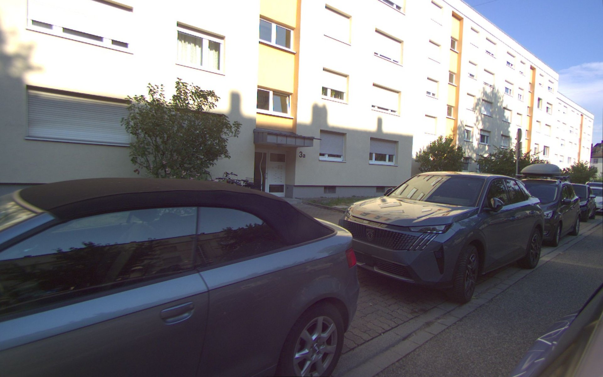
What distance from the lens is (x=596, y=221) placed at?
42.4 feet

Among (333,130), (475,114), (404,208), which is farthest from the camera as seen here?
(475,114)

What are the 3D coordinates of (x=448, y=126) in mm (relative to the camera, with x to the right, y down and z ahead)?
(12799, -4799, 26429)

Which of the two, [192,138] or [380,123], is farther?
[380,123]

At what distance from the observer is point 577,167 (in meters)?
50.9

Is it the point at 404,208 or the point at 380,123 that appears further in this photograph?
the point at 380,123

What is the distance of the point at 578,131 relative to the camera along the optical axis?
5873cm

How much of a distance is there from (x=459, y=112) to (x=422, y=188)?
24474 millimetres

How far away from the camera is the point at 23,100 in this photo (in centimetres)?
822

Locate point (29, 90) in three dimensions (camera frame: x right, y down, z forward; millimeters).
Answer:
(-7212, -2453, 8401)

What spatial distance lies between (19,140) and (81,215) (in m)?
9.39

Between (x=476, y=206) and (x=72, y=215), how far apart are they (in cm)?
443

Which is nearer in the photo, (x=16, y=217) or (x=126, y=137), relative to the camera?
(x=16, y=217)

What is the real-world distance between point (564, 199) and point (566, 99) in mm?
60892

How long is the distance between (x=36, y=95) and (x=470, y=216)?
1076 cm

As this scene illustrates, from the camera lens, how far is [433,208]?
411 centimetres

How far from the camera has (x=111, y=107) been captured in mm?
9575

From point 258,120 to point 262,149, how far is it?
1258 millimetres

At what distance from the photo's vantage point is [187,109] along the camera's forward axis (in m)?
8.87

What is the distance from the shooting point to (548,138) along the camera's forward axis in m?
41.0

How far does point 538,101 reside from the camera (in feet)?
124

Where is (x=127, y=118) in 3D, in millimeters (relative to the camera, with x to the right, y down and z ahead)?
(-4492, -1689, 8226)

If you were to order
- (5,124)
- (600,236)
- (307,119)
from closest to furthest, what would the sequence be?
(5,124), (600,236), (307,119)
